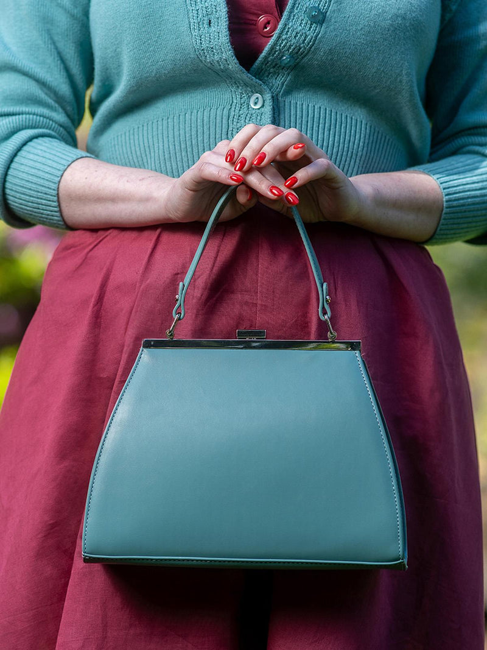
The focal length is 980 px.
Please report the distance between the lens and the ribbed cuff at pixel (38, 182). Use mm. 896
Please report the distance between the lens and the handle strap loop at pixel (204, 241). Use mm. 789
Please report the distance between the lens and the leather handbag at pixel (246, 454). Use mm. 740
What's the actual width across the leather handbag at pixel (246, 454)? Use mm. 287
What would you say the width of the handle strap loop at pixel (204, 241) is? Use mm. 133
